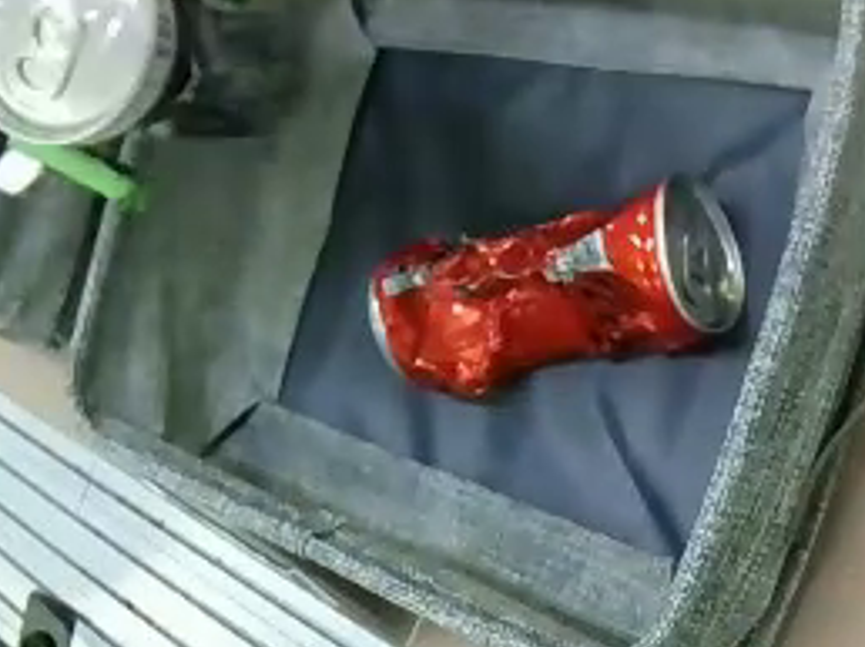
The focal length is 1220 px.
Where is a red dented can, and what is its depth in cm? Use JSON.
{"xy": [548, 293], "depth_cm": 39.6}
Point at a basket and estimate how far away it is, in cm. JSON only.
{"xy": [836, 320], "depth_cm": 31.8}
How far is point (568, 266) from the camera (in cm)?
38.5
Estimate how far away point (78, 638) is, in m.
0.829
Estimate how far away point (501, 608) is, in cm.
38.0
